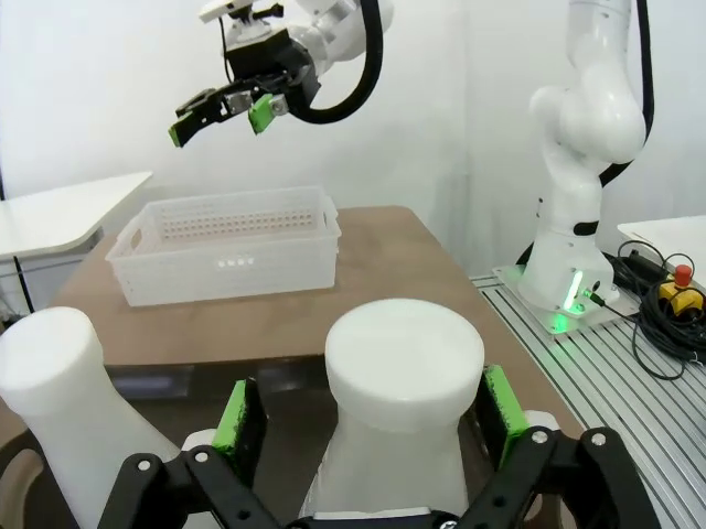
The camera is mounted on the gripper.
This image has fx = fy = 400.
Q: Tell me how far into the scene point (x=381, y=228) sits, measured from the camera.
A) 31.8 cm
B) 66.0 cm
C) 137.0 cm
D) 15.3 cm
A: B) 66.0 cm
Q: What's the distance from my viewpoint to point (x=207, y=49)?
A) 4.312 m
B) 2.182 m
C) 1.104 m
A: C) 1.104 m
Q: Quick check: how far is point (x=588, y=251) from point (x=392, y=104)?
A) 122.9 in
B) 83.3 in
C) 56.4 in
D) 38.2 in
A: D) 38.2 in
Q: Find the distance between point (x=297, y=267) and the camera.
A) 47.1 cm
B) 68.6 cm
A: A) 47.1 cm
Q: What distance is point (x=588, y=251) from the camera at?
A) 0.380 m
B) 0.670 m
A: B) 0.670 m
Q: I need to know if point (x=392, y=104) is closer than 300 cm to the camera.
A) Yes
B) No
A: A) Yes
